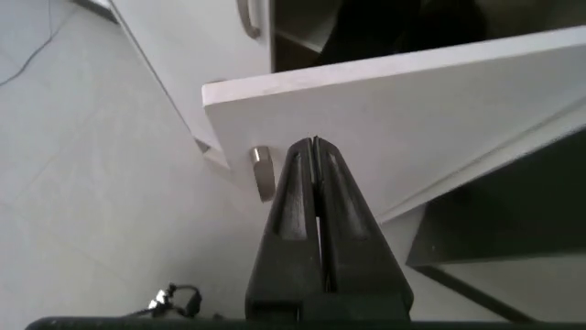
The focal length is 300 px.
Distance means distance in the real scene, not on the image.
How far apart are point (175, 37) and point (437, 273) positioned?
3.015 feet

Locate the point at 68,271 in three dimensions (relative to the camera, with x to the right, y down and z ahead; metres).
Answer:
(-0.682, 0.335, 0.920)

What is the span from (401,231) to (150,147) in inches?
35.04

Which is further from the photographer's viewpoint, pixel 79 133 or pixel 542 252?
pixel 79 133

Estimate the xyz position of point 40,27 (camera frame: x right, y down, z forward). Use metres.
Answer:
(-0.992, -0.538, 1.198)

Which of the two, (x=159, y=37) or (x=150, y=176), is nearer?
(x=159, y=37)

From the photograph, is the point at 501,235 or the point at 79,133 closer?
the point at 501,235

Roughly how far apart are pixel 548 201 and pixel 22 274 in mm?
1342

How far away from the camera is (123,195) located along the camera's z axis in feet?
3.254

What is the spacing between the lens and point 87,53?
1.158m

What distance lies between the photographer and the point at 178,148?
104.2cm

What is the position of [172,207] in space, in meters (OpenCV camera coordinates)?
(-0.385, 0.146, 0.982)

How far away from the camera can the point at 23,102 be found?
1.097 metres

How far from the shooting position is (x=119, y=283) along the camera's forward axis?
91.0 centimetres

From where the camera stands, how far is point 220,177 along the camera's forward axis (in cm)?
101.5

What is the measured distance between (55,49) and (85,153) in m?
0.471

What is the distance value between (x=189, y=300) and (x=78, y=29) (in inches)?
44.08

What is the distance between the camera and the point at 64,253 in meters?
0.938

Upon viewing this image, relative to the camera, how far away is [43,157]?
3.393 ft

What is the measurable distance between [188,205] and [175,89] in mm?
459

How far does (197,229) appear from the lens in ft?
3.161
